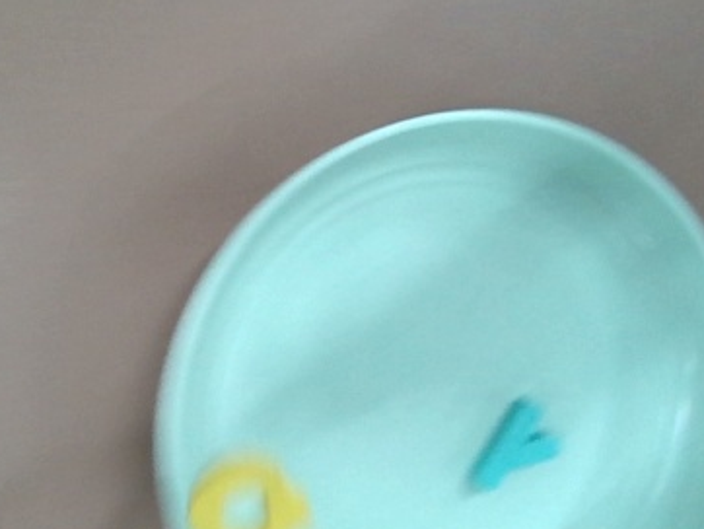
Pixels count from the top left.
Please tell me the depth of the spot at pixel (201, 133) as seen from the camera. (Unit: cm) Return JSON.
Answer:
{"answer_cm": 23.6}
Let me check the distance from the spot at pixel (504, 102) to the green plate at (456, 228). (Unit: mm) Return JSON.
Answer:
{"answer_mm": 47}
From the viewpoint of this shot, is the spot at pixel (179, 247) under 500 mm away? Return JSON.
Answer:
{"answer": true}
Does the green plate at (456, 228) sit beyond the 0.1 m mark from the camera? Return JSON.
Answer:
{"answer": true}
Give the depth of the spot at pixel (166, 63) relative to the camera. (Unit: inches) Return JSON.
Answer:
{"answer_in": 9.1}
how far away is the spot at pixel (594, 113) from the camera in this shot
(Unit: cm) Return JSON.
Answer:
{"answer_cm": 27.2}
